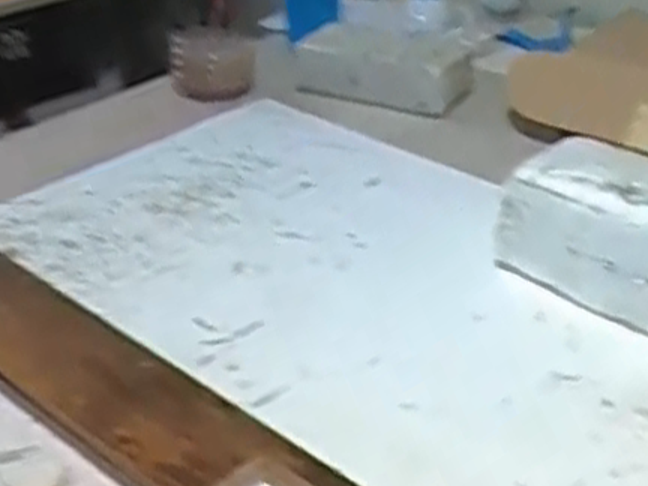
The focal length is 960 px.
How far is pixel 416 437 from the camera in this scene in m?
0.670

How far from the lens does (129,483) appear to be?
2.061ft

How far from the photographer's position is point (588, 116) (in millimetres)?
1117

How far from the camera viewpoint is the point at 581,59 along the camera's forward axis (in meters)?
1.075

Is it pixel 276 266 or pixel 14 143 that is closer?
pixel 276 266

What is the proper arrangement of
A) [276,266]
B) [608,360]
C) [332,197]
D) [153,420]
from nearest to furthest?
1. [153,420]
2. [608,360]
3. [276,266]
4. [332,197]

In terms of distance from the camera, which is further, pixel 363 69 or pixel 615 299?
pixel 363 69

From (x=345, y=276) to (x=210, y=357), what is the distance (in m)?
0.160

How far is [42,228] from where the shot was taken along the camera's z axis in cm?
96.4

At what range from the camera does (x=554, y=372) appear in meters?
0.729

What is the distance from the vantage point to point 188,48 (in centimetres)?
115.1

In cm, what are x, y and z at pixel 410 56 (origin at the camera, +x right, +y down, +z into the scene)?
(10.5, -22.6, 116.3)

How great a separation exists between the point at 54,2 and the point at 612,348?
144.7cm

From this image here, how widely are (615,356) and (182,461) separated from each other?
0.350 meters

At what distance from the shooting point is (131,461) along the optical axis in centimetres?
63.2

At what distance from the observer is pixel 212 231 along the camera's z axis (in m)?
0.885

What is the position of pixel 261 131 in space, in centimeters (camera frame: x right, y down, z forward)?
(-6.8, -12.3, 106.0)

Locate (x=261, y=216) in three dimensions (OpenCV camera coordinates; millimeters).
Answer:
(-59, -25, 913)

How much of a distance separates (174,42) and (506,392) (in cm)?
63.0

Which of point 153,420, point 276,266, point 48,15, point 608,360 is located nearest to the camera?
point 153,420

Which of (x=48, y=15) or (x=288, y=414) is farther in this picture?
(x=48, y=15)

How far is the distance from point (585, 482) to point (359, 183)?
45.0 cm

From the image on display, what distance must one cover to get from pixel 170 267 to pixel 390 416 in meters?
0.275
